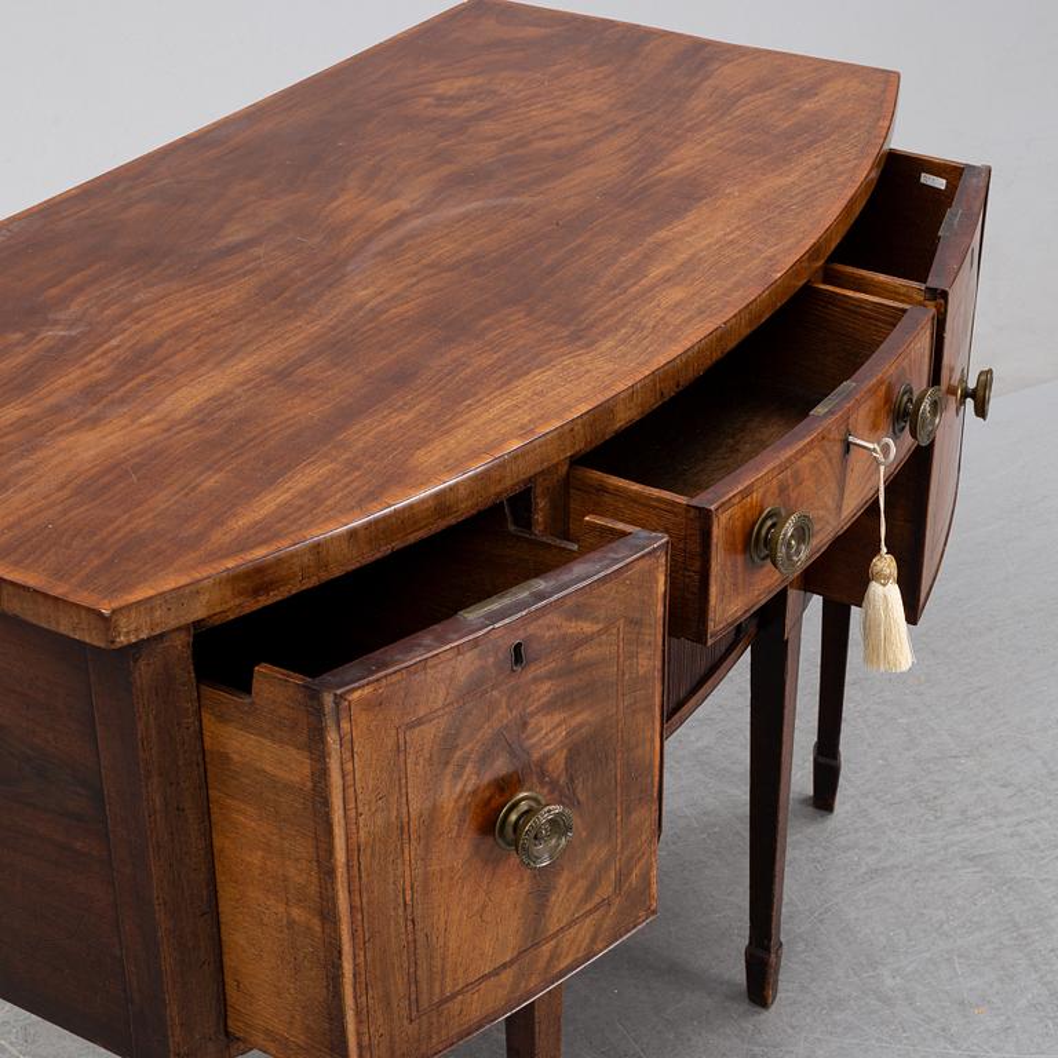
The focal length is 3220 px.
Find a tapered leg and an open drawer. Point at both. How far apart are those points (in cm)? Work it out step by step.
Tapered leg: pixel (770, 787), depth: about 261.0 cm
Open drawer: pixel (941, 278), depth: about 240.8 cm
Gap across the image: about 41.2 cm
Depth gap = 261.0 - 240.8 = 20.2 cm
Total distance = sqrt(gap across the image^2 + depth gap^2) = sqrt(41.2^2 + 20.2^2) = 45.9 cm
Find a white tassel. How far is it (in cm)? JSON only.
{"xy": [883, 604], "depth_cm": 236.1}
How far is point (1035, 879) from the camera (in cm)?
286.1
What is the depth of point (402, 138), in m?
2.636
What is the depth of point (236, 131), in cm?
267.4
